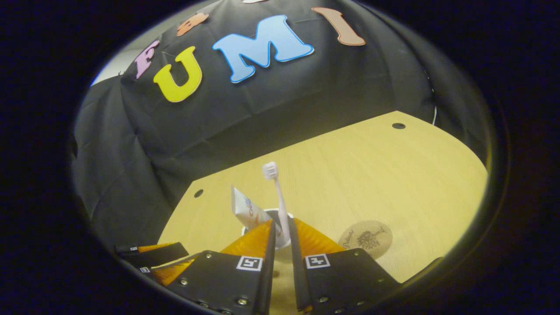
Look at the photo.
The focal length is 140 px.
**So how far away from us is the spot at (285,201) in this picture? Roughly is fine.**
12 inches.

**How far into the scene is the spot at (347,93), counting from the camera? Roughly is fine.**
17 inches.

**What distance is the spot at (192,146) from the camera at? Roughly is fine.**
26 inches.

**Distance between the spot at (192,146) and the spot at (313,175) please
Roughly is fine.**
25 inches.

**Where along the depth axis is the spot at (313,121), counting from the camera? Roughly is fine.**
20 inches.

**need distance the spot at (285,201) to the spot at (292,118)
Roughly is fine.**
14 inches.

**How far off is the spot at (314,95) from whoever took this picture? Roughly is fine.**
17 inches.

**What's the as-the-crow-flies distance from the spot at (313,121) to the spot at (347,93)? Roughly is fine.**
8 inches.

